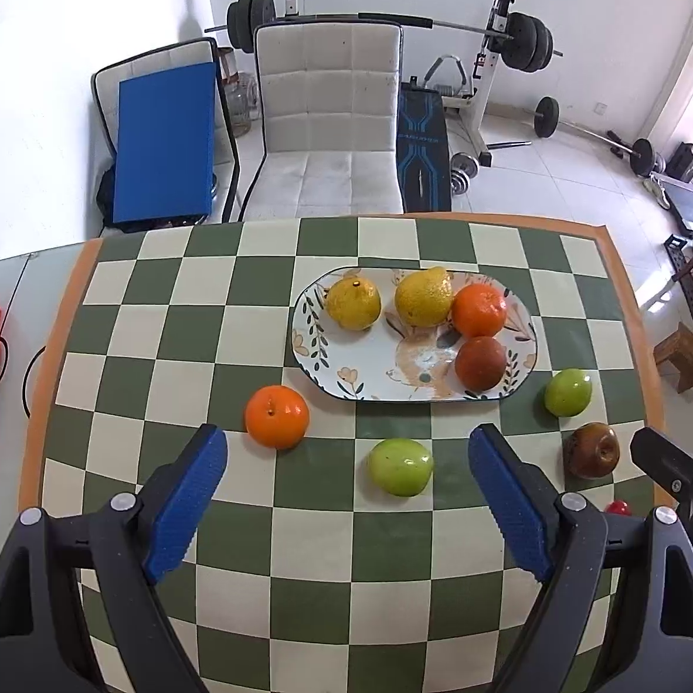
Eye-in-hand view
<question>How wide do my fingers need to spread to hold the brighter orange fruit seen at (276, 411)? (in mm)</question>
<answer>60 millimetres.</answer>
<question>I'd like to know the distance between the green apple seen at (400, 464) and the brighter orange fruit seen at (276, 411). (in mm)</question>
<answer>120 millimetres.</answer>
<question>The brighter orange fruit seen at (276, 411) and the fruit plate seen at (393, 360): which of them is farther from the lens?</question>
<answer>The fruit plate.</answer>
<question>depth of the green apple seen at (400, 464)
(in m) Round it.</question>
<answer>0.29 metres.</answer>
